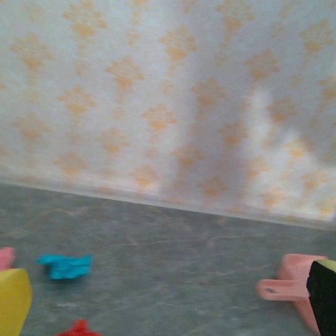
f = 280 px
1. How far do I need to slide sideways to line up with the pink dustpan seen at (x=296, y=274)?
(A) 204 mm to the left (B) 204 mm to the right
(B)
2. How much should the claw move across and up or down to aim at the red scrap seen at (x=80, y=332)?
(A) 94 mm to the right, 217 mm down (B) 94 mm to the left, 217 mm down (C) 94 mm to the right, 217 mm up (D) 94 mm to the left, 217 mm up
(B)
3. What's the distance to the red scrap seen at (x=80, y=332) from the camera position?
(A) 90 mm (B) 303 mm (C) 165 mm
(B)
